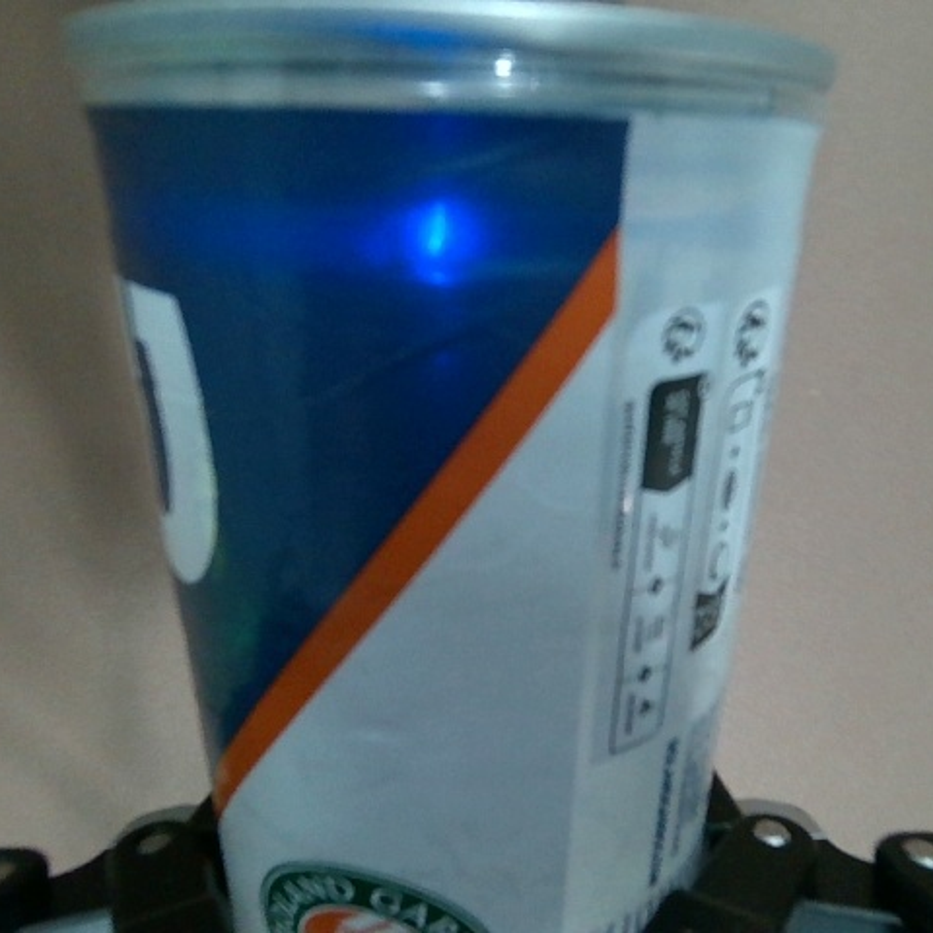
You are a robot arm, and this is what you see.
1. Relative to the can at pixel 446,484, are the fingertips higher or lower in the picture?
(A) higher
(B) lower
B
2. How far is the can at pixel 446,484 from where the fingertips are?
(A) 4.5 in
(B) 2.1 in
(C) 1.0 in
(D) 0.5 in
A
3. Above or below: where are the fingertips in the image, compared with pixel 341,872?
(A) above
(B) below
A
